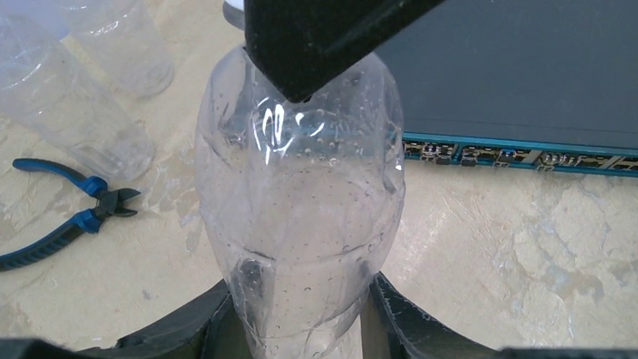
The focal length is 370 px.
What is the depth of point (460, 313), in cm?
31.0
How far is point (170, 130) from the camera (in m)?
0.400
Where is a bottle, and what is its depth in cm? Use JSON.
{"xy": [23, 72], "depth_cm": 24.5}
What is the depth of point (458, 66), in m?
0.352
